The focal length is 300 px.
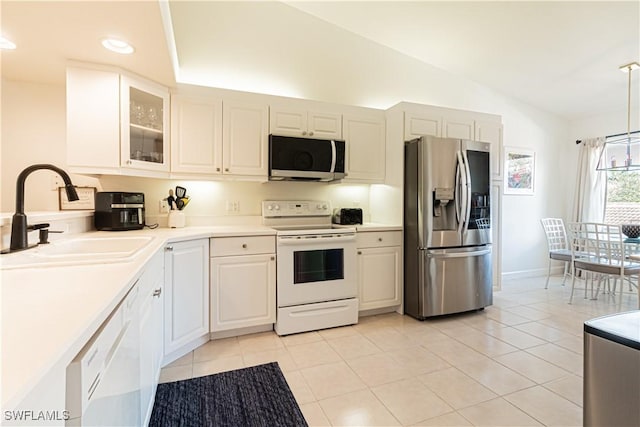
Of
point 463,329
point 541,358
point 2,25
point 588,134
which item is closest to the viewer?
point 2,25

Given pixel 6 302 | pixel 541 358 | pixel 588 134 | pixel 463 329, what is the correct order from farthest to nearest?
pixel 588 134 > pixel 463 329 > pixel 541 358 > pixel 6 302

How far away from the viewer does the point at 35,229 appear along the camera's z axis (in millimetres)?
1611

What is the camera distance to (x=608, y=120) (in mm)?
4578

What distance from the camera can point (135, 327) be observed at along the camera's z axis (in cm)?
117

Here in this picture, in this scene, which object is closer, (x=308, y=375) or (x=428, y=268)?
(x=308, y=375)

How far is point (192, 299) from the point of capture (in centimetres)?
235

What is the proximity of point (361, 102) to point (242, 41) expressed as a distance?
4.89 feet

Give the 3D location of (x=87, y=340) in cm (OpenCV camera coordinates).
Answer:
(-51, 28, 67)

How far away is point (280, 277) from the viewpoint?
8.75 feet

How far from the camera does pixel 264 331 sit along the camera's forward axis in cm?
277

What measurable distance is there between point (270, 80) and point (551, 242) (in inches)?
178

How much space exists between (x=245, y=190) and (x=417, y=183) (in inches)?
69.2

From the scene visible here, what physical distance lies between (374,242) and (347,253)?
1.17 feet

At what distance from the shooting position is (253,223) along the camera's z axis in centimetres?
319

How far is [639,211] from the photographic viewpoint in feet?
14.1

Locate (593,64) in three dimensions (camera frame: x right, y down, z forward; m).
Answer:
(3.20, -1.74, 3.56)

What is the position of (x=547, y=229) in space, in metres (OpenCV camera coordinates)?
(3.35, 0.24, 4.48)

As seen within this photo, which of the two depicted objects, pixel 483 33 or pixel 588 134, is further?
pixel 588 134

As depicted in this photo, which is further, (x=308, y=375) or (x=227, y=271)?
(x=227, y=271)

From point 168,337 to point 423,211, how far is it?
7.91 ft

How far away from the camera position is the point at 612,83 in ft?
12.9

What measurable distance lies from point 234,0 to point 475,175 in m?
3.08
